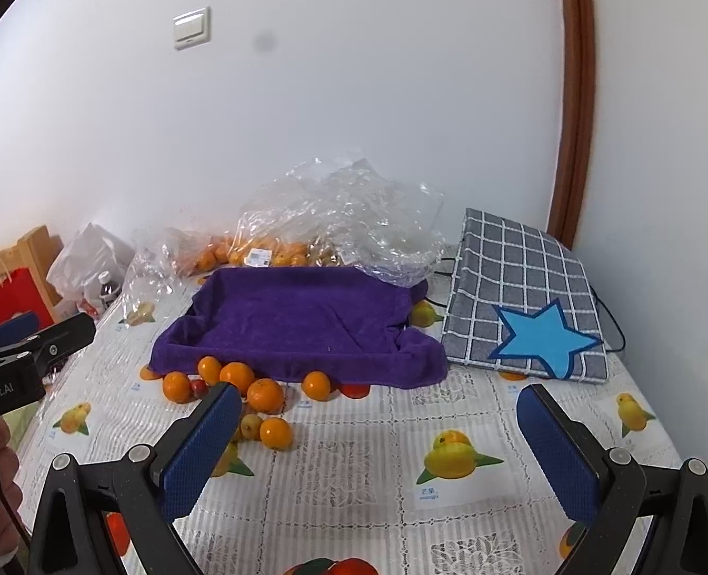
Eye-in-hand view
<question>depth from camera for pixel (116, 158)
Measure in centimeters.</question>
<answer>Around 61.1 cm</answer>
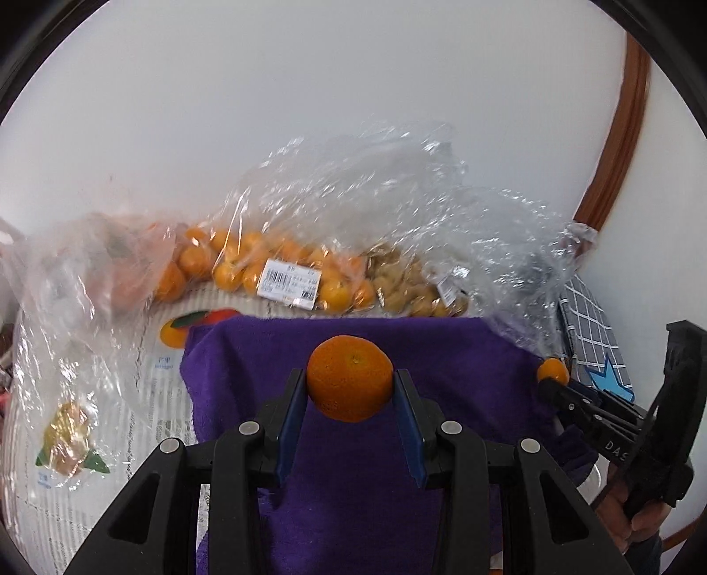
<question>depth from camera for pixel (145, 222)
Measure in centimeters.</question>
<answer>Around 22.8 cm</answer>
